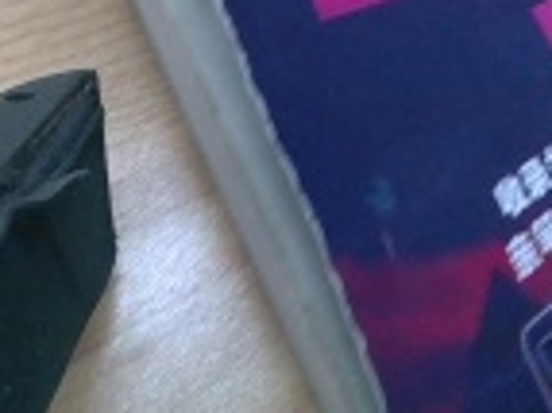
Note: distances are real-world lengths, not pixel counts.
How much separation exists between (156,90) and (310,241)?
37 mm

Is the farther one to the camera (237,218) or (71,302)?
(237,218)

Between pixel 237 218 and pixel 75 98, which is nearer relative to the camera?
pixel 75 98

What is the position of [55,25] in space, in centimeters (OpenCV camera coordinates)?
(-3.2, -2.7, 12.3)

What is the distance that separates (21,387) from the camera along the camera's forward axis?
77 mm

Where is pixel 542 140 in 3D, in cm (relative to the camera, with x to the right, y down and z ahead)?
(3.6, -0.9, 11.1)

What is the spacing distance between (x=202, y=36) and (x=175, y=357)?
0.131ft

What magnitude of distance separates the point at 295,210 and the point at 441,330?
0.072 feet

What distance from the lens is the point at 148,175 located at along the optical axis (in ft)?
0.38

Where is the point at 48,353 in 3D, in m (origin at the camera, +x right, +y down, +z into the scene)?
(-0.021, 0.014, 0.082)

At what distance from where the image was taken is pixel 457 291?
0.325 feet

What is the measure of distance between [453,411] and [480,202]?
26 millimetres

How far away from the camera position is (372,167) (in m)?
0.10

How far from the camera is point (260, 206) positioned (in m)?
0.10

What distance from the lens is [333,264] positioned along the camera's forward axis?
0.09m

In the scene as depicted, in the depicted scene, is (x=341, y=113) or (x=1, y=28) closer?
(x=341, y=113)

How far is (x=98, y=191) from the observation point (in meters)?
0.09

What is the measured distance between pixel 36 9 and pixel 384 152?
0.06 meters

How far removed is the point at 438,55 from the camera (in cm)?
11.1

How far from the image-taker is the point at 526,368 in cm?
9.8

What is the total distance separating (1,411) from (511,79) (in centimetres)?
7.7
